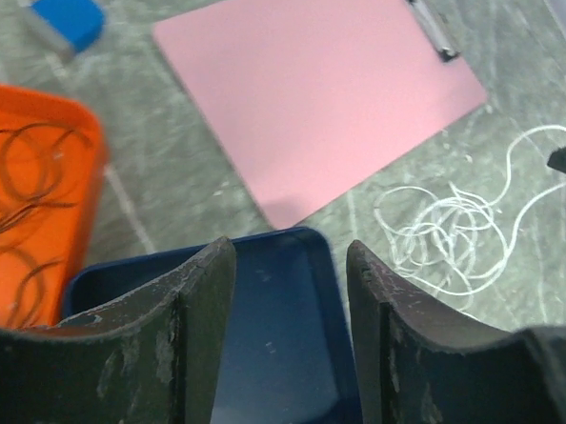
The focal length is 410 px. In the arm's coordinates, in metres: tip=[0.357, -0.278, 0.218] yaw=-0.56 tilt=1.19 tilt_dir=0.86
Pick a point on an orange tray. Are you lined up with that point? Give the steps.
Orange tray: at (6, 154)
Where the gripper would land if it went straight down: (211, 282)
Gap right in the picture ≈ -0.159 m
Gap up in the picture ≈ 0.087 m
Picture right, in the arm's axes = (cos(yaw), sin(yaw)) = (cos(-0.56), sin(-0.56)) = (0.847, -0.531)
Picture up, in the arm's axes = (-sin(yaw), cos(yaw)) = (0.531, 0.847)
Move = gap right * picture right + gap up * picture up = -0.159 * (0.847, -0.531) + 0.087 * (0.531, 0.847) = (-0.088, 0.158) m
Goal = tip + move = (0.357, -0.278) + (-0.088, 0.158) = (0.269, -0.120) m
Distance to move = sqrt((-0.088)^2 + 0.158^2) = 0.181 m
Lined up (within 0.02 m)? 0.181 >= 0.02, so no
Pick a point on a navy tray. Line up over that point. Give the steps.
Navy tray: at (286, 378)
Where the gripper would land if it went straight down: (211, 282)
Gap right in the picture ≈ 0.066 m
Gap up in the picture ≈ -0.075 m
Picture right, in the arm's axes = (cos(yaw), sin(yaw)) = (cos(-0.56), sin(-0.56)) = (0.847, -0.531)
Picture up, in the arm's axes = (-sin(yaw), cos(yaw)) = (0.531, 0.847)
Move = gap right * picture right + gap up * picture up = 0.066 * (0.847, -0.531) + (-0.075) * (0.531, 0.847) = (0.016, -0.099) m
Goal = tip + move = (0.357, -0.278) + (0.016, -0.099) = (0.373, -0.377) m
Distance to move = sqrt(0.016^2 + (-0.099)^2) = 0.100 m
Lined up already (within 0.02 m)? 0.100 >= 0.02, so no
